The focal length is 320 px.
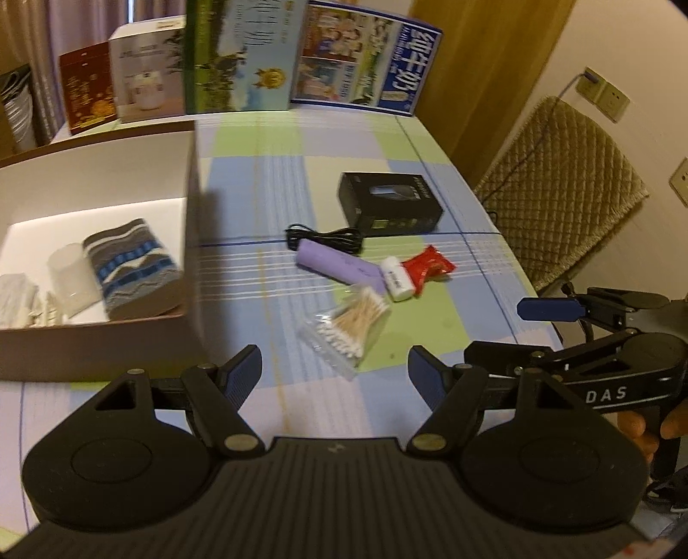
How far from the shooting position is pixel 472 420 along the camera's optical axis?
69 mm

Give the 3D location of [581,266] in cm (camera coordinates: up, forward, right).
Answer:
(1.8, 72.4, 70.4)

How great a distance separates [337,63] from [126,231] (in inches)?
19.34

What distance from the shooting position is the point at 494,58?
0.653 meters

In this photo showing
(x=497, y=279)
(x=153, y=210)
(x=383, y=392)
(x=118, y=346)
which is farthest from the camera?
(x=497, y=279)

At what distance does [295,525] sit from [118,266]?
331 millimetres

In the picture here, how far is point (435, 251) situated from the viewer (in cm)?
39.4

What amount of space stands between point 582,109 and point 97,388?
1.153 m

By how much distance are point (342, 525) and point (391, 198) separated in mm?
393

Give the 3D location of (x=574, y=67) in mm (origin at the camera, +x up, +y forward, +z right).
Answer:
(598, 589, 695)

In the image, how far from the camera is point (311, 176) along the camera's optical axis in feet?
1.523

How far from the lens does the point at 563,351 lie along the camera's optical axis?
0.417 ft

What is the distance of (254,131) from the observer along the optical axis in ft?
1.666

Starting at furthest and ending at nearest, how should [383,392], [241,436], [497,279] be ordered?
[497,279]
[383,392]
[241,436]

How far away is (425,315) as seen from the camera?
14.27 inches

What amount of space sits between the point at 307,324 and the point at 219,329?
90mm

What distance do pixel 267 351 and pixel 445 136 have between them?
854 mm

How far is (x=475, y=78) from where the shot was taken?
706mm

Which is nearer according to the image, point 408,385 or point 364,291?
point 408,385

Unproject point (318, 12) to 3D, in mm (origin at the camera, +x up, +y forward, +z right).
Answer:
(470, 438, -32)

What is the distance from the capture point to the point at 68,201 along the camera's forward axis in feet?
1.024

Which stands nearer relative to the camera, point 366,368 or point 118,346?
point 118,346
